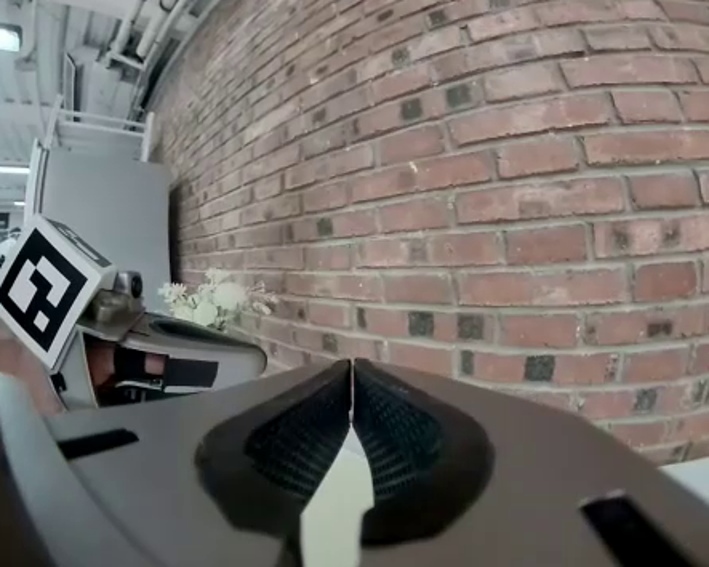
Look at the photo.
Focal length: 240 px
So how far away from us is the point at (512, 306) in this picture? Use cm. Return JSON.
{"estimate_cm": 30.1}
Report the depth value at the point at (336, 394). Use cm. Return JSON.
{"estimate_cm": 10.5}
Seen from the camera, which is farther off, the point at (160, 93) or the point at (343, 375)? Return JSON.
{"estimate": "point at (160, 93)"}
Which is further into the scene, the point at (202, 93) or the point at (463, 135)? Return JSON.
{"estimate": "point at (202, 93)"}
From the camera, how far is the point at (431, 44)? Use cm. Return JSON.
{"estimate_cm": 27.0}
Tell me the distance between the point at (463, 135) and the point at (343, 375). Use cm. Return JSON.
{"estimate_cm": 35.0}
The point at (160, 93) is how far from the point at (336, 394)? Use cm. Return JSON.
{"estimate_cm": 216.4}
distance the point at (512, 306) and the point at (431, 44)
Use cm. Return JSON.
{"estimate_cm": 43.8}
